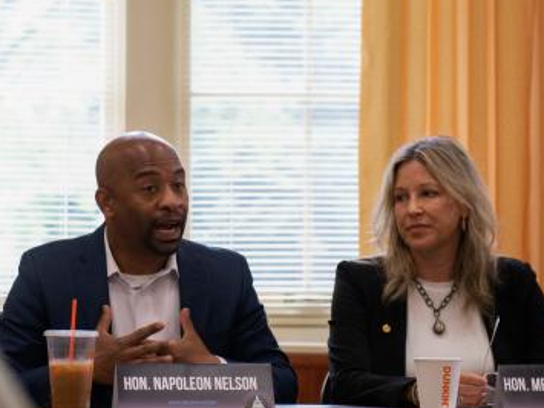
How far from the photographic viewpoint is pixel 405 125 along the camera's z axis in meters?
5.46

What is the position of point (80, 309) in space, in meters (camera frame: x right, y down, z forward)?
(-0.47, 0.26, 3.90)

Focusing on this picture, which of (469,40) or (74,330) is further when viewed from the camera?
(469,40)

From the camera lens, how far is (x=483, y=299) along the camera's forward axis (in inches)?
160

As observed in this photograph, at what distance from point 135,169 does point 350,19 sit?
6.02 feet

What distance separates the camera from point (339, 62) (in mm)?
5683

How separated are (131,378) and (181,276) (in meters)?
0.76

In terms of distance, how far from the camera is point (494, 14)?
5502mm

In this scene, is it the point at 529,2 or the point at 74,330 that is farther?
the point at 529,2

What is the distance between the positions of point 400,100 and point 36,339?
1.99m

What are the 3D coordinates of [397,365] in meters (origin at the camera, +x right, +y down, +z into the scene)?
(0.30, 0.39, 3.98)

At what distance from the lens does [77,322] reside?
392 centimetres

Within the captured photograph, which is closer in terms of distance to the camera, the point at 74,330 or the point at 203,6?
the point at 74,330

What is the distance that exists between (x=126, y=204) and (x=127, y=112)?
1.52 metres

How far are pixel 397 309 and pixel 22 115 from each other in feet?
6.33

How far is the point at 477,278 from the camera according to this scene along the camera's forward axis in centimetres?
409

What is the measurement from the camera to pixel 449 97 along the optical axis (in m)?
5.50

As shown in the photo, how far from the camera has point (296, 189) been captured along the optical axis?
5658 mm

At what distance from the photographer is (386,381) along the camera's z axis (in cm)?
381

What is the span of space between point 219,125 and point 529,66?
107cm

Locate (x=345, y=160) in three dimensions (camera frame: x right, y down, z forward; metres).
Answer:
(0.26, -0.15, 5.70)
